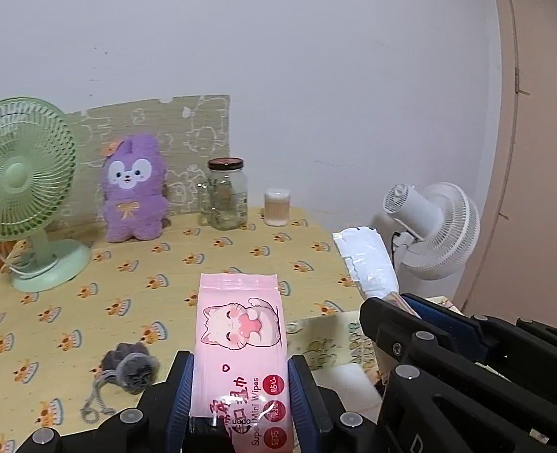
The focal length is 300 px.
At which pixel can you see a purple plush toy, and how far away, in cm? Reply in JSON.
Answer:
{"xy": [135, 188], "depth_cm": 52.8}

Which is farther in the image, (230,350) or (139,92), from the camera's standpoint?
(139,92)

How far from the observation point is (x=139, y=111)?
56.5 centimetres

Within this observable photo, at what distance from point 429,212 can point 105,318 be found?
752 mm

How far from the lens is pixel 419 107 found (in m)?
0.814

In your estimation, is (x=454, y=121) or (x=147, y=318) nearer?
(x=147, y=318)

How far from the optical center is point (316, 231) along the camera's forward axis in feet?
2.073

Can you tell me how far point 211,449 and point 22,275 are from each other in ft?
1.703

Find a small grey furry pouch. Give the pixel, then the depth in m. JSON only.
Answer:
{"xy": [133, 366], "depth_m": 0.237}

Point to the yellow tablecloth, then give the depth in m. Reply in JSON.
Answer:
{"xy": [50, 332], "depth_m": 0.300}

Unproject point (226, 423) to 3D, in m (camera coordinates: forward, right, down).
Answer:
(0.090, -0.017, 0.070)

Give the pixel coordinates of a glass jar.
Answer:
[228, 196]

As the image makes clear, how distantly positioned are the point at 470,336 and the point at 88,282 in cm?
50.3

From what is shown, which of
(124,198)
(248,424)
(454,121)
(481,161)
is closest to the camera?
(248,424)

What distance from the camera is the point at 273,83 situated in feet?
2.133

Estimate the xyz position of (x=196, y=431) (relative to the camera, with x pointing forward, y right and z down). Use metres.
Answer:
(0.085, -0.028, 0.072)

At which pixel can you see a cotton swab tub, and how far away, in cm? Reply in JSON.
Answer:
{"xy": [278, 208], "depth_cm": 63.6}

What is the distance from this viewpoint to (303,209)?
2.644 ft

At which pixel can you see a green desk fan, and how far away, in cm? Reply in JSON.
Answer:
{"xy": [13, 171], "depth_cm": 27.8}

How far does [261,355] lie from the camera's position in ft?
0.369

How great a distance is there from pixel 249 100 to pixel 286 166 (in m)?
0.188

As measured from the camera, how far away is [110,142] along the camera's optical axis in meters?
0.562

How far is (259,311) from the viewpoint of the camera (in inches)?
5.10
